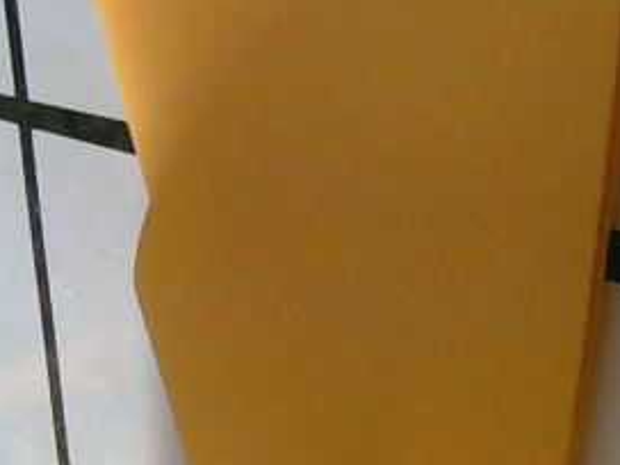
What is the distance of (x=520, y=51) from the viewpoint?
6.8 cm

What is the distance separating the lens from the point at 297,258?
3.63 inches

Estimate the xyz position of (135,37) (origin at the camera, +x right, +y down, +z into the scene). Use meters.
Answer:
(-0.020, -0.023, 0.105)

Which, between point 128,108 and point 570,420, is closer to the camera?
point 570,420

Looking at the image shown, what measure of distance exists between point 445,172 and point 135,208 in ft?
0.170

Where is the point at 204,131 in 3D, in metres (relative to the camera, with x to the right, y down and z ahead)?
(-0.012, -0.011, 0.099)

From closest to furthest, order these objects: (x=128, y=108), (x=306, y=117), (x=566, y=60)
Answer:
1. (x=566, y=60)
2. (x=306, y=117)
3. (x=128, y=108)

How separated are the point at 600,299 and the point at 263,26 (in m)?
0.042

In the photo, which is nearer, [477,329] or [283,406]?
[477,329]

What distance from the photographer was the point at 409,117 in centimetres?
7.7

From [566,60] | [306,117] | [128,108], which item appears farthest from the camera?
[128,108]

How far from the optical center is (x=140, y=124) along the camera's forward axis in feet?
0.354

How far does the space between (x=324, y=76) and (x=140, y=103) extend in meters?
0.032

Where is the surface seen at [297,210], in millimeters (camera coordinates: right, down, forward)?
(-1, -2, 90)

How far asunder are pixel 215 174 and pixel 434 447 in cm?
3.8

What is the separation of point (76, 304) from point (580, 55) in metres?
0.090

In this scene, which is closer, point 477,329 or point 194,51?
point 477,329

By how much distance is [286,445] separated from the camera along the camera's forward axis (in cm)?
10.1

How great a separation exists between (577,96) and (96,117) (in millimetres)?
70

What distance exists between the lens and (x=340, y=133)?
0.084 m

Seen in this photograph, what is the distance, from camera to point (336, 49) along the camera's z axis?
0.268ft

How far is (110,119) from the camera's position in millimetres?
114

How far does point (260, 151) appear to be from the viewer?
0.304ft
